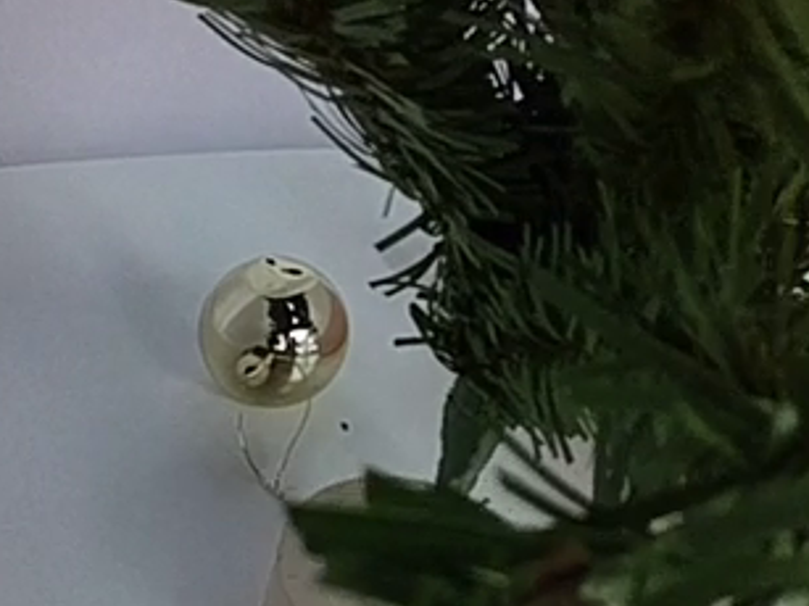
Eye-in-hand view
I'm about to grab the gold ball. How wide is it? Answer in a sentence. It's about 5.7 centimetres across.
Find the distance between the gold ball and the camera. Answer in a sentence. That's 32.0 centimetres.
